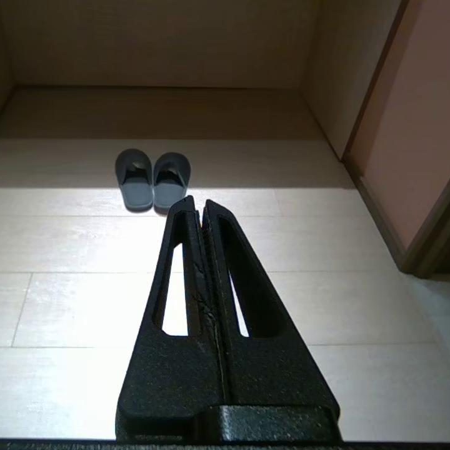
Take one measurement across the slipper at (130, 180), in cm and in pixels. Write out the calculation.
Real size ≈ 9.8 cm
Endpoints: (118, 183), (151, 176)
Size in pixels = √((151 − 118)² + (183 − 176)²) = 34 px
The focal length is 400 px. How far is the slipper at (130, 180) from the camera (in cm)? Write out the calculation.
Depth = focal length × real size ÷ size in pixels = 400 × 9.8 ÷ 34 = 115.3 cm
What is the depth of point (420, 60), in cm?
92.8
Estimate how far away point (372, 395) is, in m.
0.754
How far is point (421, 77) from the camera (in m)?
0.923
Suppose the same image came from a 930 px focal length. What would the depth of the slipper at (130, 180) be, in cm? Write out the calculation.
Depth = focal length × real size ÷ size in pixels = 930 × 9.8 ÷ 34 = 268.1 cm
